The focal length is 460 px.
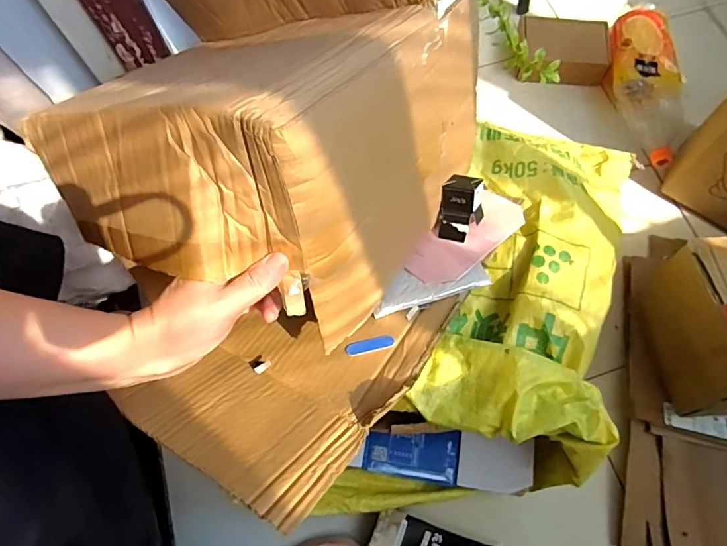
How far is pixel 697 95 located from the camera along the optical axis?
0.869 metres

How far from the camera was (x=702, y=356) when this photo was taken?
1.764 feet

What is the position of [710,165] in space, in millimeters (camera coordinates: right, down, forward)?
(521, -161, 677)

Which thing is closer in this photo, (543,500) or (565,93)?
(543,500)

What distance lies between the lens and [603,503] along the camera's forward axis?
0.598 meters

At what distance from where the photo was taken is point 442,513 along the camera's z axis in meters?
0.589

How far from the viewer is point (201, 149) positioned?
29.6cm

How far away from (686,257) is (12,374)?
0.674 metres

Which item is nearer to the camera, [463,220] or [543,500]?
[463,220]

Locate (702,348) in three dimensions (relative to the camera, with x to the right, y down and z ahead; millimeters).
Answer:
(408, 92, 539)

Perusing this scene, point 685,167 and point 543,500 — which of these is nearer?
point 543,500

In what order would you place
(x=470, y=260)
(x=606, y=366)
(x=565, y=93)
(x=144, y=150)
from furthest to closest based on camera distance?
(x=565, y=93)
(x=606, y=366)
(x=470, y=260)
(x=144, y=150)

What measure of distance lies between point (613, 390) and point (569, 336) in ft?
0.776

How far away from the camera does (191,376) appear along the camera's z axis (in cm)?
44.7

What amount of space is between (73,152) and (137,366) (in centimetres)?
19.7

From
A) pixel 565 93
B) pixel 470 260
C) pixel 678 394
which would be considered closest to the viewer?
pixel 470 260

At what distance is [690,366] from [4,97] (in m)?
0.916

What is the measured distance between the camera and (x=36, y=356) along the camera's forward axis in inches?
10.74

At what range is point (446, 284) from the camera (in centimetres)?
48.1

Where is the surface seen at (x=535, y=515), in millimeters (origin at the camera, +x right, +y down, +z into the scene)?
(229, 322, 598)

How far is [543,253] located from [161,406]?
0.427 metres

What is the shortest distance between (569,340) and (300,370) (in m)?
0.289

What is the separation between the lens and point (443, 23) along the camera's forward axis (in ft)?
1.290
